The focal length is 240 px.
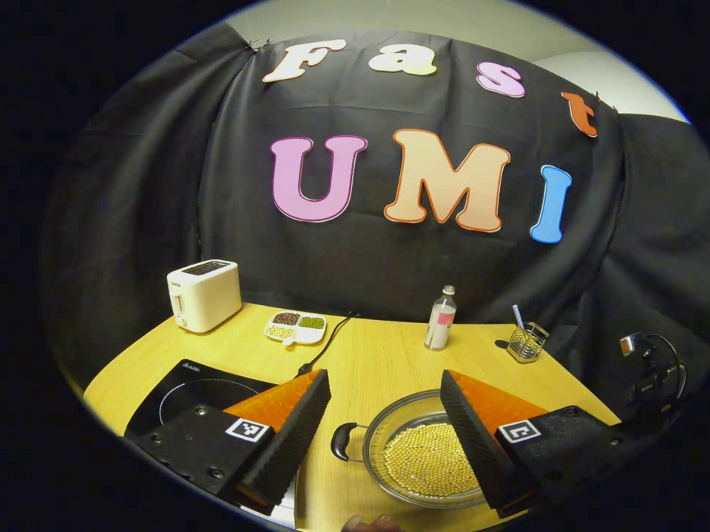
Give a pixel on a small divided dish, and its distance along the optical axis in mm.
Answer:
[296, 327], 574 mm

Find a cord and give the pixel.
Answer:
(305, 368)

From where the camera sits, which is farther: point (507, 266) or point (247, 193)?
point (247, 193)

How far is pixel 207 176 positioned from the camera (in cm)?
65.9

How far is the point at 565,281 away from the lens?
580 mm

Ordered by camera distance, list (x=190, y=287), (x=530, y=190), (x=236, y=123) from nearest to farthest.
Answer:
(x=190, y=287)
(x=530, y=190)
(x=236, y=123)

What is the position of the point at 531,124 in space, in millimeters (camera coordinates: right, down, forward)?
(524, -518, 451)

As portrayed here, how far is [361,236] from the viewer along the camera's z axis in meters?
0.675

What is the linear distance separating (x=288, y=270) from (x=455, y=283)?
1.728ft

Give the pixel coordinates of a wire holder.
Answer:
(527, 341)

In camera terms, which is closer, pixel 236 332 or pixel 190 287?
pixel 190 287

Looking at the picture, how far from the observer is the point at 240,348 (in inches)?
18.82

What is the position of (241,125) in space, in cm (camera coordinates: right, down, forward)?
(-42.1, -55.3, 61.8)

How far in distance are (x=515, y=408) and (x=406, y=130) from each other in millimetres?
705

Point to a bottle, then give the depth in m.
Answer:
(440, 319), 0.521 m

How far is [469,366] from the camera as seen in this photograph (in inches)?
18.16

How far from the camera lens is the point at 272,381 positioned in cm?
38.7

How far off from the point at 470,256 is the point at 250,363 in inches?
25.62

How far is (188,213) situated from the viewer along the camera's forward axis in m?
0.662

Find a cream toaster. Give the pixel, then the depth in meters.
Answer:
(203, 294), 0.498 meters

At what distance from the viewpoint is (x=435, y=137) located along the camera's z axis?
0.541 metres

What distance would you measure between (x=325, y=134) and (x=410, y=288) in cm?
59.0

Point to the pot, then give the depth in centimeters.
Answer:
(387,421), 24.4 centimeters
